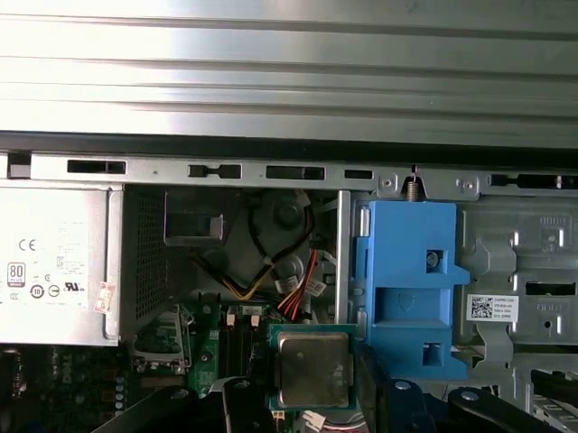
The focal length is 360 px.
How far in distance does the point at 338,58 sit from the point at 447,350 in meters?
0.275

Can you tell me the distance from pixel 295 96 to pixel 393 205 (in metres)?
0.209

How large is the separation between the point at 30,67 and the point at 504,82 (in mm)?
449

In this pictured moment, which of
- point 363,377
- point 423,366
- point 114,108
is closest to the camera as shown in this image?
point 363,377

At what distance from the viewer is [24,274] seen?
172mm

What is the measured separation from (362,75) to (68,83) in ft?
0.911

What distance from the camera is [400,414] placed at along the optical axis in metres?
0.095

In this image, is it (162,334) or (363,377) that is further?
(162,334)

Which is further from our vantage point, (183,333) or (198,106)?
(198,106)

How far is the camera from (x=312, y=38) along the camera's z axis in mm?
334

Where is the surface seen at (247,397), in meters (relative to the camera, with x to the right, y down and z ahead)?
(-0.012, 0.049, 0.099)

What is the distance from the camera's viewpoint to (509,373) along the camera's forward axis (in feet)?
0.565

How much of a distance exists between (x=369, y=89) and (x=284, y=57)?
0.281 ft

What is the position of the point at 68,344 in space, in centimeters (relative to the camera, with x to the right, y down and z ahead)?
(-10.8, 6.0, 17.3)

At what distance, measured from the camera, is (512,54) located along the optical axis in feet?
1.102

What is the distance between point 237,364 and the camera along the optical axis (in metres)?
0.308

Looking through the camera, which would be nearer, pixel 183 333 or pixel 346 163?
pixel 346 163

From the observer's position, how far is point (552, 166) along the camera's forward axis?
16.5 centimetres

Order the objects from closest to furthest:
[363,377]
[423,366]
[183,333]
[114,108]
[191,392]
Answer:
1. [191,392]
2. [363,377]
3. [423,366]
4. [183,333]
5. [114,108]

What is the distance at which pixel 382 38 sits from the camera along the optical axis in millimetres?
335

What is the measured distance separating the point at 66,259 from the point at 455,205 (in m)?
0.187

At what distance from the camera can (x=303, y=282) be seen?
0.272 m

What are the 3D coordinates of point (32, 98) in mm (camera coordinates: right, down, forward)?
(-242, -116, 332)
